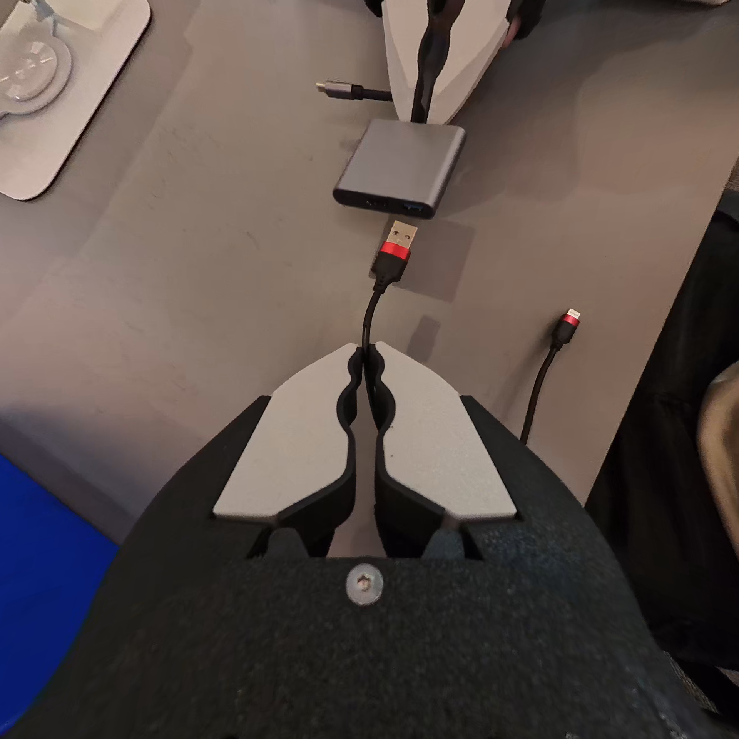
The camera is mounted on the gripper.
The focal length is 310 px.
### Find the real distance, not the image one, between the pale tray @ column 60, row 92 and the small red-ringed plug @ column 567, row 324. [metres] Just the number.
0.476

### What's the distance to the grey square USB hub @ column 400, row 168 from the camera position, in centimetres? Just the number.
16.1

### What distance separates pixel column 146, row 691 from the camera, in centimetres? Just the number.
3.9

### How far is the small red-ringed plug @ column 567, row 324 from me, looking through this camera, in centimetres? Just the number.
18.2

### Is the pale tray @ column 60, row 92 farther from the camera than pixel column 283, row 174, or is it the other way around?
pale tray @ column 60, row 92

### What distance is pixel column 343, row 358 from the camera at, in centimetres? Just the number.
11.3

